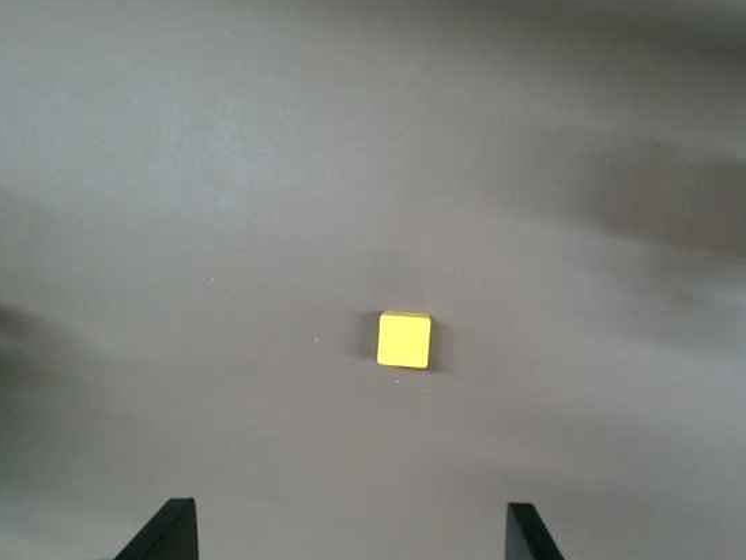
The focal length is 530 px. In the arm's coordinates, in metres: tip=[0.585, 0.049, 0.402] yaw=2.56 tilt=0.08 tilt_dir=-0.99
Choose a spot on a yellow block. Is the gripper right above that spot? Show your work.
Yellow block: pixel (404, 331)
Spot straight below the gripper: (403, 352)
Offset right in the picture ≈ 0.001 m
Offset up in the picture ≈ 0.020 m
Picture right, in the arm's axes = (cos(yaw), sin(yaw)) = (cos(2.56), sin(2.56)) = (-0.836, 0.549)
Picture up, in the arm's axes = (-sin(yaw), cos(yaw)) = (-0.549, -0.836)
Move = offset right × picture right + offset up × picture up = 0.001 × (-0.836, 0.549) + 0.020 × (-0.549, -0.836) = (-0.012, -0.016) m
New position = tip + move = (0.585, 0.049) + (-0.012, -0.016) = (0.573, 0.033) m
Length of the move = √((-0.012)² + (-0.016)²) = 0.02000 m
Lined up (within 0.02 m)? 0.02000 ≥ 0.02, so no
